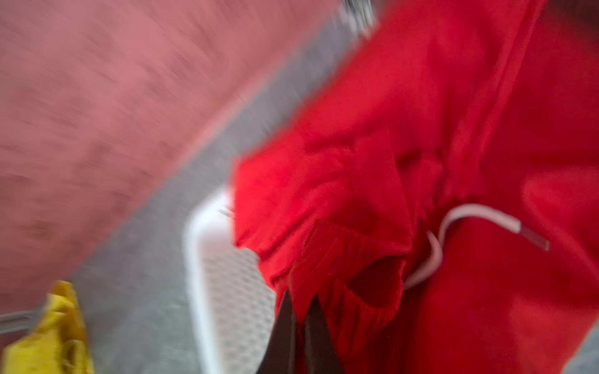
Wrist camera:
Let me know how far beyond pixel (352,45) pixel (119,288) sits along the viewing direction. Roughly is fine.
0.12 m.
Depth estimate for pixel (130,201), please. Roughly is fine.
0.52 m.
How far away from the viewer does pixel (309,357) sit? Roughly is fine.
0.06 m.
I'd like the distance from the camera to pixel (81,127). Roughly is fine.
0.34 m.
Where along the depth axis is pixel (50,232), counting from the camera? Roughly is fine.
0.47 m.
Depth estimate for pixel (108,23), please. Roughly is fine.
0.27 m.
